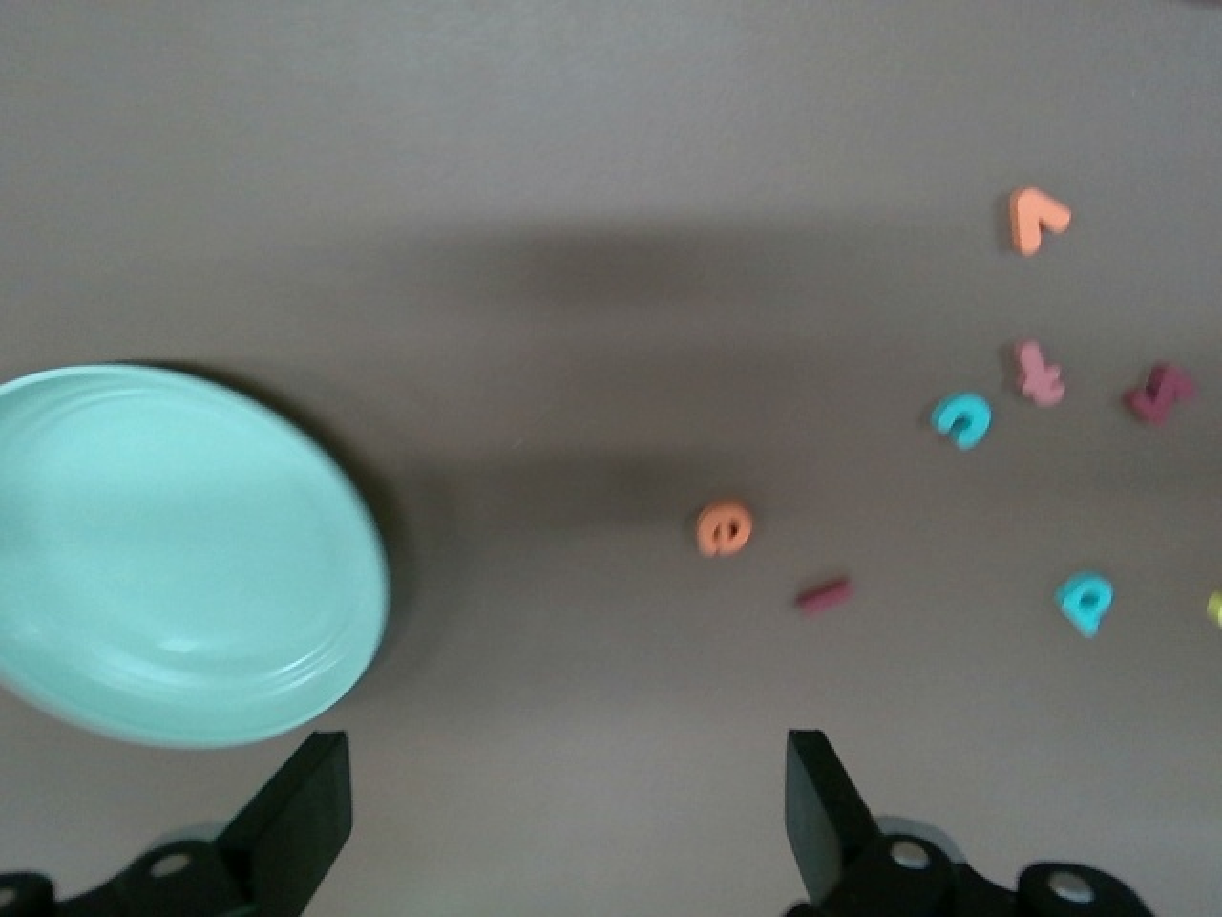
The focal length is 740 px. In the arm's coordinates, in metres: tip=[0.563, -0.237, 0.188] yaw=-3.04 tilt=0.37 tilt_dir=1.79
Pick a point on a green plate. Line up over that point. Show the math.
Green plate: pixel (197, 583)
Spot straight below the gripper: (572, 419)
Error right in the image ≈ -0.184 m
Error up in the image ≈ -0.074 m
Image right, in the arm's axes = (cos(yaw), sin(yaw)) = (cos(-3.04), sin(-3.04)) = (-0.995, -0.101)
Image up, in the arm's axes = (-sin(yaw), cos(yaw)) = (0.101, -0.995)
Move = error right × image right + error up × image up = -0.184 × (-0.995, -0.101) + (-0.074) × (0.101, -0.995) = (0.176, 0.092) m
New position = tip + move = (0.563, -0.237) + (0.176, 0.092) = (0.739, -0.145) m
Distance to move = √(0.176² + 0.092²) = 0.199 m
Already lined up (within 0.02 m)? 0.199 ≥ 0.02, so no
